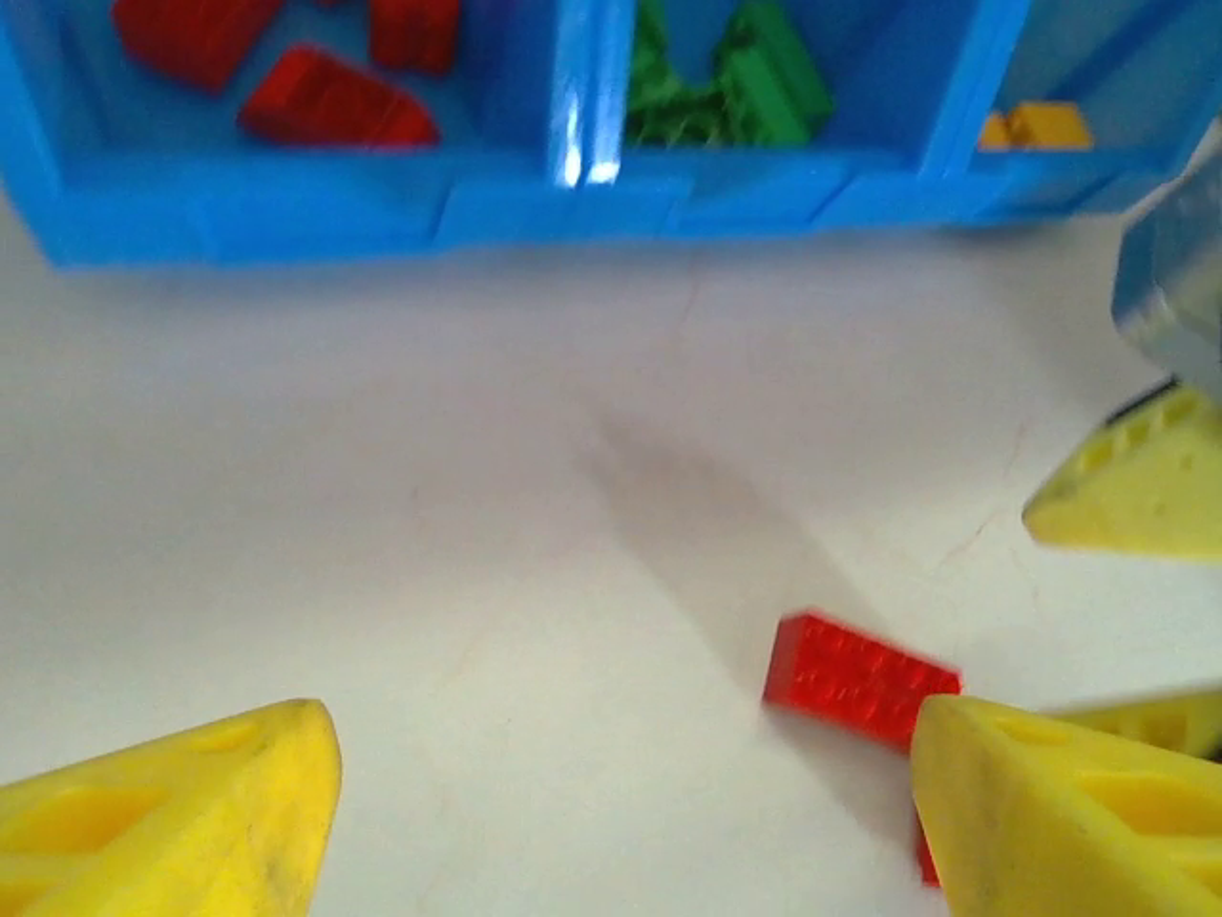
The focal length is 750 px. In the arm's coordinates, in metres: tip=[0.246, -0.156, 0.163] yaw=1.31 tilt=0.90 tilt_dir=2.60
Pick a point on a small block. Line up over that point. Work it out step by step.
Small block: at (1041, 125)
Spot straight below the gripper: (463, 761)
Gap right in the picture ≈ 0.256 m
Gap up in the picture ≈ 0.287 m
Picture right, in the arm's axes = (cos(yaw), sin(yaw)) = (cos(1.31), sin(1.31)) = (0.258, 0.966)
Picture up, in the arm's axes = (-sin(yaw), cos(yaw)) = (-0.966, 0.258)
Move = gap right × picture right + gap up × picture up = 0.256 × (0.258, 0.966) + 0.287 × (-0.966, 0.258) = (-0.211, 0.321) m
Target = tip + move = (0.246, -0.156) + (-0.211, 0.321) = (0.035, 0.165) m
Length of the move = √((-0.211)² + 0.321²) = 0.384 m
Lined up already (within 0.02 m)? 0.384 ≥ 0.02, so no
